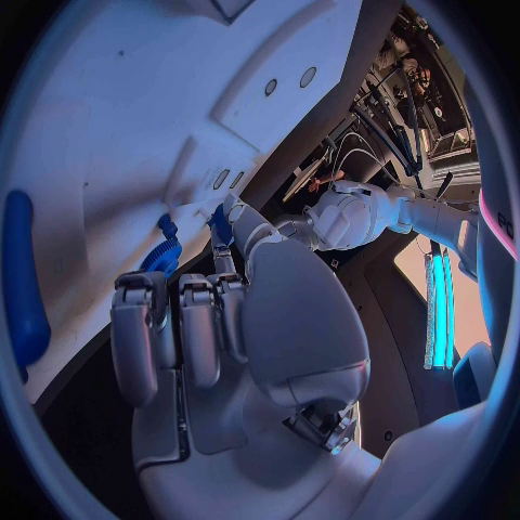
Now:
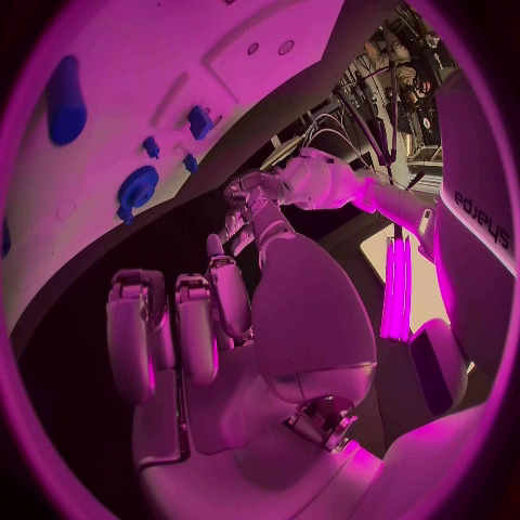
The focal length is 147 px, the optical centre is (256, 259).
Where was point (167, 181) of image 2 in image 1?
[192, 243]
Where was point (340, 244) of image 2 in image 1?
[373, 261]
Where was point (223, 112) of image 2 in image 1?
[244, 167]
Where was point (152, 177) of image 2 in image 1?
[174, 250]
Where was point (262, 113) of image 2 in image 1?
[284, 153]
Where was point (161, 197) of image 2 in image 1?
[188, 257]
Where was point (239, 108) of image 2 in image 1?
[261, 157]
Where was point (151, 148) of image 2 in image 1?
[167, 230]
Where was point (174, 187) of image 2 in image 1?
[201, 245]
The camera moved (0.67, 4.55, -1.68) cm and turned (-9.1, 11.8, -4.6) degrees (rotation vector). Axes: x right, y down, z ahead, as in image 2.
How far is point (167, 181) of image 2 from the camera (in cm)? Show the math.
Match in image 1: (192, 243)
Lens distortion: too large to triangulate
Depth by eye ≈ 22.7 cm
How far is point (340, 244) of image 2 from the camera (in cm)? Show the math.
Match in image 1: (373, 261)
Lens distortion: too large to triangulate
Depth by eye ≈ 242.9 cm
